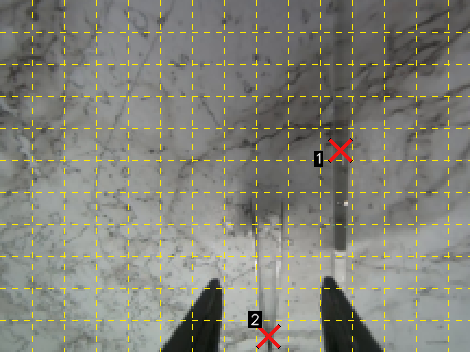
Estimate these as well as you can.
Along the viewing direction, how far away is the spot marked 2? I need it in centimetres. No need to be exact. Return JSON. {"result_cm": 14}
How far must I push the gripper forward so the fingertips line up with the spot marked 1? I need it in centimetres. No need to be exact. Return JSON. {"result_cm": 2}
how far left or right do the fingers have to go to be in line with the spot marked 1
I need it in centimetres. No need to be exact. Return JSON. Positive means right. {"right_cm": 3}
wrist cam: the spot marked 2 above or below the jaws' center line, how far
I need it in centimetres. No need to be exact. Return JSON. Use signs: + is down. {"down_cm": 7}
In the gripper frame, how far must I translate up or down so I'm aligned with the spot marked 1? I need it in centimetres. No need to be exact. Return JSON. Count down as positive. {"down_cm": -5}
